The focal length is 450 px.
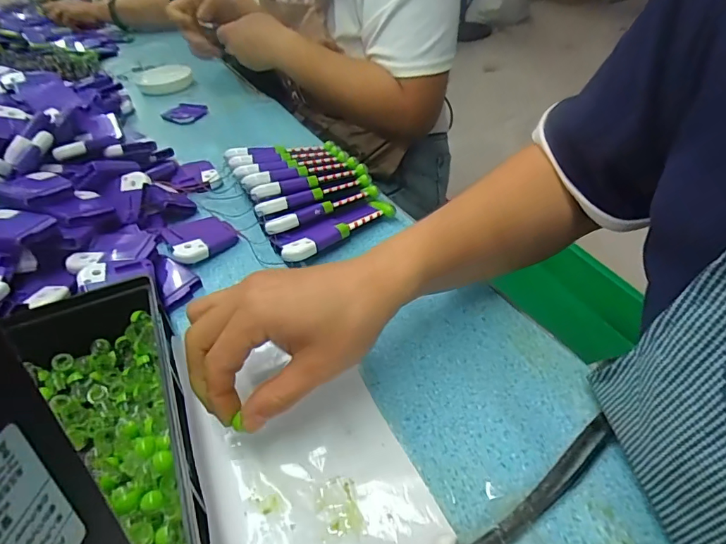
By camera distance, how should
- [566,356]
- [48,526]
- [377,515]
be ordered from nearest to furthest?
[48,526] < [377,515] < [566,356]

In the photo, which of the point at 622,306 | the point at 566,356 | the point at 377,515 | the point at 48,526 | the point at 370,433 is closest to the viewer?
the point at 48,526

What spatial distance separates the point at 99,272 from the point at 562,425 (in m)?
0.35

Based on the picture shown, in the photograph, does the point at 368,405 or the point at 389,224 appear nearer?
the point at 368,405

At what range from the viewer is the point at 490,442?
0.27m

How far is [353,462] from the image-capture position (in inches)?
10.43

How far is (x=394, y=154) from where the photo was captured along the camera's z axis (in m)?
0.77

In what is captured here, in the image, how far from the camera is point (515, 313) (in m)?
0.35

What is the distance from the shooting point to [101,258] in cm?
37.1

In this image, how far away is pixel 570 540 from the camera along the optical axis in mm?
229

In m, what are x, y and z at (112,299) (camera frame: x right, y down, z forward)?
(-0.174, 0.019, 0.311)

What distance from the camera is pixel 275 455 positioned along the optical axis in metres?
0.27

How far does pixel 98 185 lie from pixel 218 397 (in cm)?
30.1

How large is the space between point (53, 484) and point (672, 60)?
29.2 centimetres

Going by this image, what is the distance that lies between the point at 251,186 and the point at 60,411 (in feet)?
0.80

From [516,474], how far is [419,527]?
0.210 ft

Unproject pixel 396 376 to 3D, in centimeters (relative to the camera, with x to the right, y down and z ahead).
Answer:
(2.3, 7.2, 30.9)

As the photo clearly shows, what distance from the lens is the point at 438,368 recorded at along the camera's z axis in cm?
31.2

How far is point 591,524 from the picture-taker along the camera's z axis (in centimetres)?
23.3

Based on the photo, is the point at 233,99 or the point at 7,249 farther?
the point at 233,99

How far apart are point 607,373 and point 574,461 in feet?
0.17

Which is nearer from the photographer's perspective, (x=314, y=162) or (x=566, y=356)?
(x=566, y=356)

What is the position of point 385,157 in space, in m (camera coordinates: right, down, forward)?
(0.039, -0.197, 0.774)
